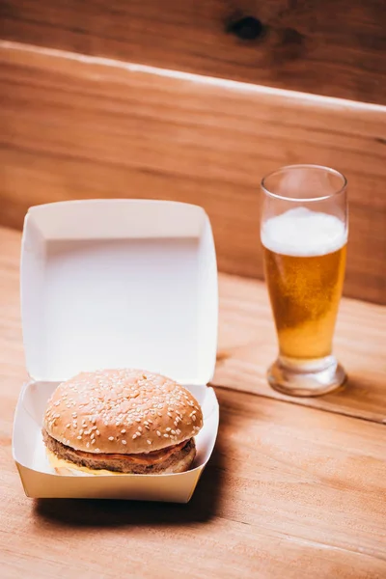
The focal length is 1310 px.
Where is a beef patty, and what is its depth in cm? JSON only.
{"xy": [127, 461], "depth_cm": 81.9}
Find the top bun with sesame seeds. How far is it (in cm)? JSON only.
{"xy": [124, 422], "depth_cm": 81.9}
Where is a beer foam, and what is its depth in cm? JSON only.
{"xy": [303, 233], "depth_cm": 90.1}
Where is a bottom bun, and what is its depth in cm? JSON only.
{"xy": [154, 469], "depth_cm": 82.2}
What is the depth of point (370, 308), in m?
1.054
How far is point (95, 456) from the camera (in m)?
0.822
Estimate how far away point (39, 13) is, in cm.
109.9
